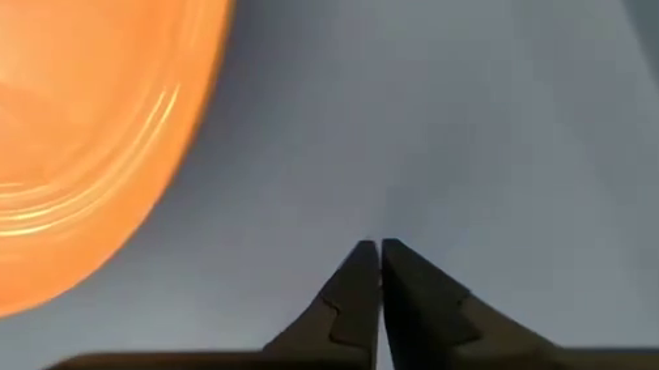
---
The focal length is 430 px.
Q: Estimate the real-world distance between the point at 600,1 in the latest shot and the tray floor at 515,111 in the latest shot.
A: About 3.2 cm.
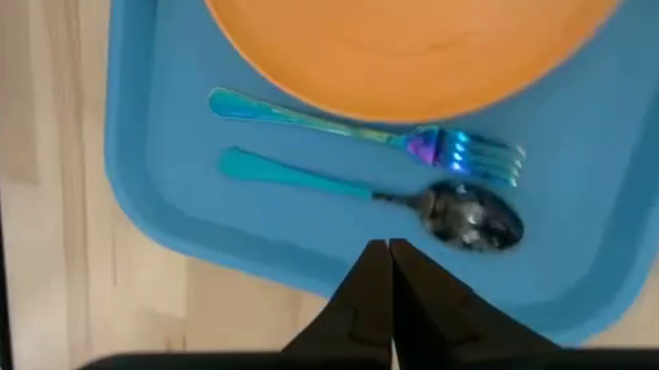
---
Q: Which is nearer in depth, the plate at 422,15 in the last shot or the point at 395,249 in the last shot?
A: It looks like the point at 395,249 in the last shot is nearer.
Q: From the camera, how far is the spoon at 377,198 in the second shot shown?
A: It's about 27.5 cm away.
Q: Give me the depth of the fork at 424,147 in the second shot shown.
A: 25.6 cm or so.
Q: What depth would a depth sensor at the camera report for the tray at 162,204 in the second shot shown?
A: The camera is 32.1 cm from the tray at 162,204 in the second shot shown.
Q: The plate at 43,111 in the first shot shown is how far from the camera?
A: It's about 14.3 cm away.
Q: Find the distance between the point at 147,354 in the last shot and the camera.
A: Roughly 3.4 cm.
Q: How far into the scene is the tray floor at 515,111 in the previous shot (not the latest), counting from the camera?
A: It's roughly 11.2 cm from the lens.
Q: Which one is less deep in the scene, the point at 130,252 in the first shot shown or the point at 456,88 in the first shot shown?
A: The point at 456,88 in the first shot shown sits closer.
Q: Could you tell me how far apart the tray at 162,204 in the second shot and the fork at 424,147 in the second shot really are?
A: Roughly 19.7 cm.
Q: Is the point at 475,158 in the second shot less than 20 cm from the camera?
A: Nope
